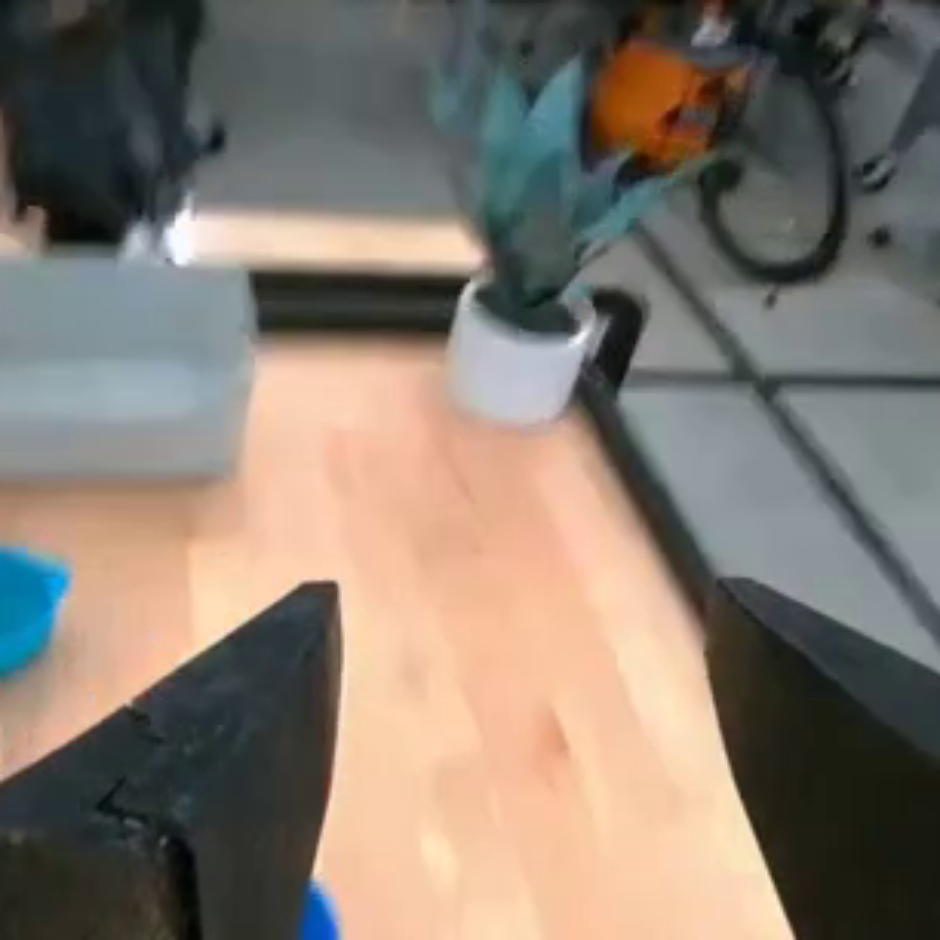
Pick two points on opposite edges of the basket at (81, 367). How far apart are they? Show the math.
Physical span ≈ 14.4 cm
Edges: (81, 250), (81, 477)
Span in the image = 477 − 250 = 227 px
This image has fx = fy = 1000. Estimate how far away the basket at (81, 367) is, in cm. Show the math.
Distance from the camera = focal length × physical span ÷ span in the image = 1000 × 14.4 ÷ 227 = 63.4 cm
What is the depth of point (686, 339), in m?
2.60
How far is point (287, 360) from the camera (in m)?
0.73
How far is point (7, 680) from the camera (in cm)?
49.0
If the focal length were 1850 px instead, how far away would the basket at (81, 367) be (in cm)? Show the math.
Distance from the camera = focal length × physical span ÷ span in the image = 1850 × 14.4 ÷ 227 = 117.4 cm
